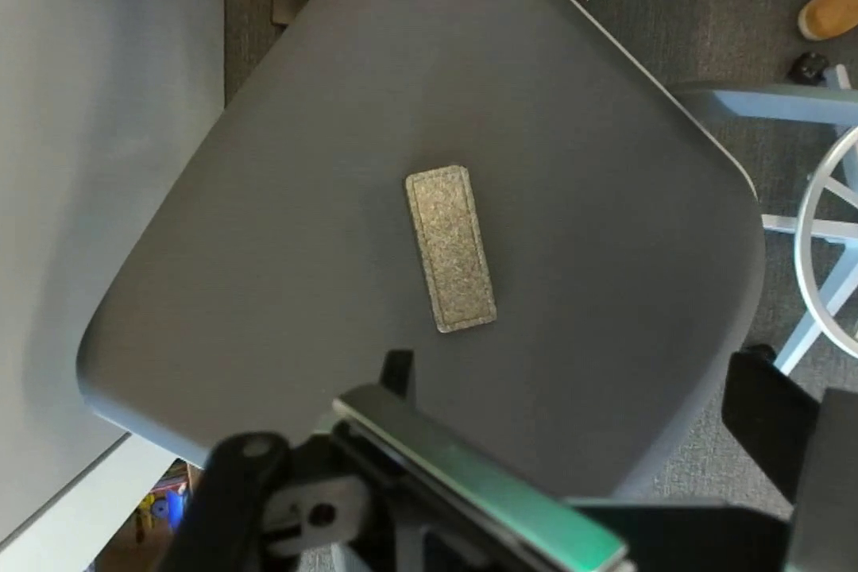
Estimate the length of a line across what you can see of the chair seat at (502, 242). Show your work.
Real span ≈ 50.9 cm
Edge pixels: (157, 212), (764, 266)
Span in the image = sqrt((764 - 157)^2 + (266 - 212)^2) = 609 px
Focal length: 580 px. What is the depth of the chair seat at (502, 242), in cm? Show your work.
Depth = focal length * real span / span in the image = 580 * 50.9 / 609 = 48.5 cm
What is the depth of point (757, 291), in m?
0.500
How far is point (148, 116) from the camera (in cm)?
78.6
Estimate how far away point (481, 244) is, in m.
0.474
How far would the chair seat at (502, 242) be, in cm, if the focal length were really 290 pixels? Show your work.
Depth = focal length * real span / span in the image = 290 * 50.9 / 609 = 24.2 cm
